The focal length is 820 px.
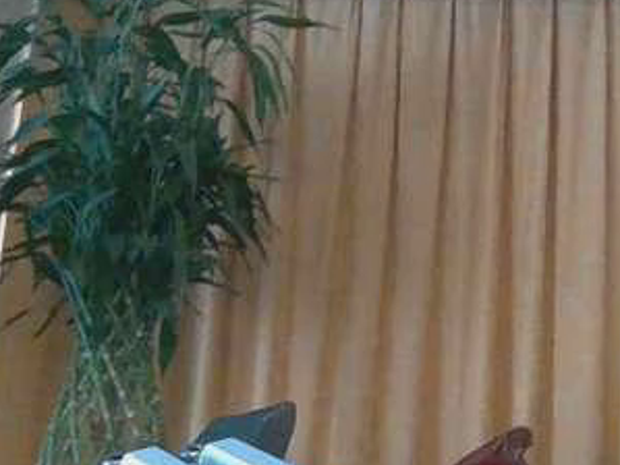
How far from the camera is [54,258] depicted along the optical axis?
2079 millimetres

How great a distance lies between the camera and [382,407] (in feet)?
8.435

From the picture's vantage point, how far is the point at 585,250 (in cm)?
246.3

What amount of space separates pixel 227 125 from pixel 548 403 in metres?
1.367

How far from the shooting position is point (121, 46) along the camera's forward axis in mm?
2142

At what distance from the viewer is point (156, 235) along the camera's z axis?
6.692 ft

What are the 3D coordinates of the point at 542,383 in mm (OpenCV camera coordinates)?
(713, 465, 2445)

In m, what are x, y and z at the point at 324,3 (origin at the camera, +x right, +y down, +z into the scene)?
(0.054, -0.785, 2.821)

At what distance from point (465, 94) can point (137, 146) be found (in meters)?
1.119

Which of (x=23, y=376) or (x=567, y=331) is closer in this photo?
(x=567, y=331)

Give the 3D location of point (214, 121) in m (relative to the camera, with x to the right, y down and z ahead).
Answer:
(-0.245, -0.294, 2.229)

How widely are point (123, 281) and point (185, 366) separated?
728mm

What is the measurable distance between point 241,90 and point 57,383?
1.123 metres

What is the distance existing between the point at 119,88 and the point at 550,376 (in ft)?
4.851

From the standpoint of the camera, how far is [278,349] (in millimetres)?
2677

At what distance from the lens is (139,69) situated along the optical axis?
7.179 feet

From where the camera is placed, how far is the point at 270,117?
9.164 ft

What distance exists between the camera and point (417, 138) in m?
2.668

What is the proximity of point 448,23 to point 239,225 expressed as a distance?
1.011 metres
